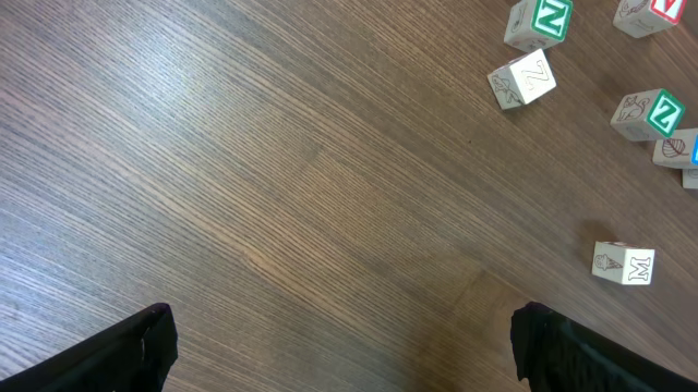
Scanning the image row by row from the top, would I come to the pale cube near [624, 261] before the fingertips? Yes.
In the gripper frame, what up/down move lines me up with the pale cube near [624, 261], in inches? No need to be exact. Down: 4 inches.
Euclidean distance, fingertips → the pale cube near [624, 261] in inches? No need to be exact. 12 inches.
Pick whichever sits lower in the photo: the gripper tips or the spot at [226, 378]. The spot at [226, 378].
